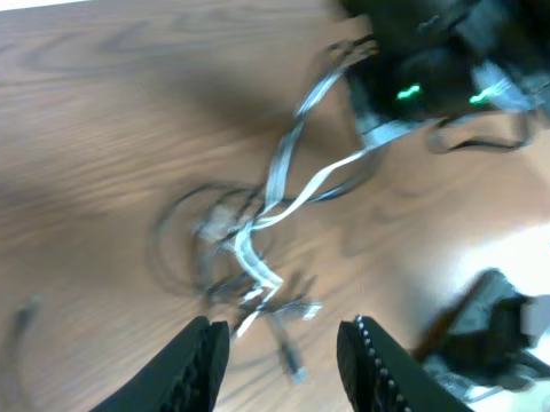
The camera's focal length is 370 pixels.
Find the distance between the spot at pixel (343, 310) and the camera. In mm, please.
498 millimeters
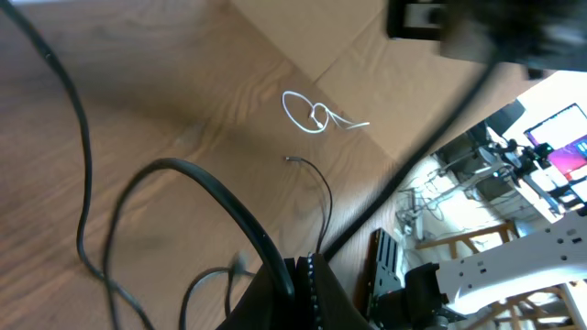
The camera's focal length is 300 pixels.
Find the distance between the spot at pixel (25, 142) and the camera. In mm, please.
348 millimeters
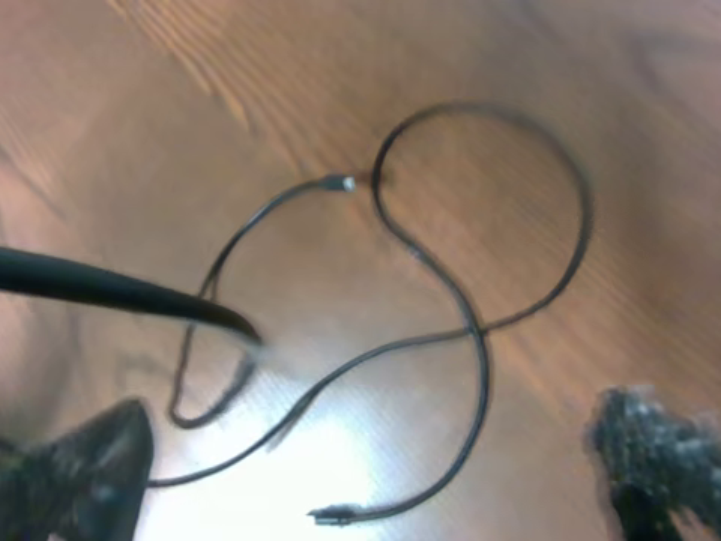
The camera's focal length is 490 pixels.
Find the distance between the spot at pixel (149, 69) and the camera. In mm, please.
485 millimeters
